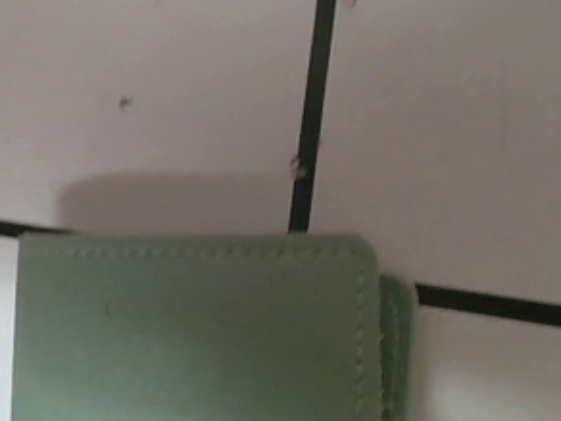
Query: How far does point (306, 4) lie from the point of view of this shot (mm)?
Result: 154mm
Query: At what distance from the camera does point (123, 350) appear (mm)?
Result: 141mm
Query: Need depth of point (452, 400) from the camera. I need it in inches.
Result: 5.6in
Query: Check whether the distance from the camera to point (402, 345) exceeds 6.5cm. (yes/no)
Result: yes
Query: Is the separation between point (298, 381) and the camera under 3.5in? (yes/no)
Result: no
